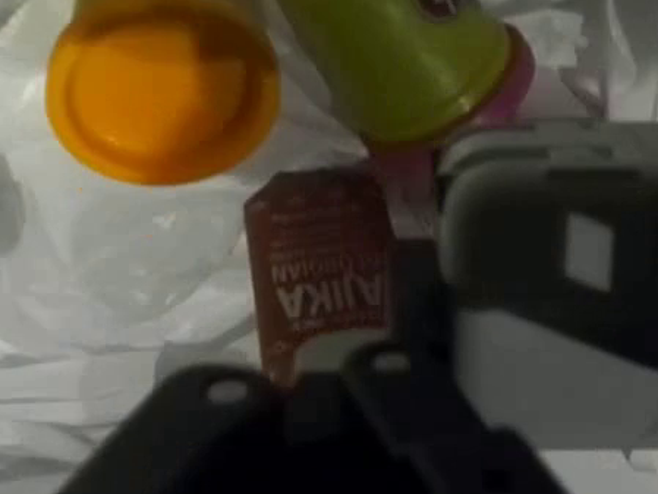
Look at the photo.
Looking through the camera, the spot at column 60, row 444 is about 34.5 centimeters away.
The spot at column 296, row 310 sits 29.3 centimeters from the camera.
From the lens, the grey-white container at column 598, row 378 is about 15.2 centimeters away.
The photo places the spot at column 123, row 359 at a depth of 35.9 centimeters.
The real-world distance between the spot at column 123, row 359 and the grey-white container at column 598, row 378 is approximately 23.3 centimeters.
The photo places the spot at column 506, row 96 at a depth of 25.6 centimeters.
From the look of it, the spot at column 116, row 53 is 22.8 centimeters from the camera.
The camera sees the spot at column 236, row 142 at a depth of 24.7 centimeters.
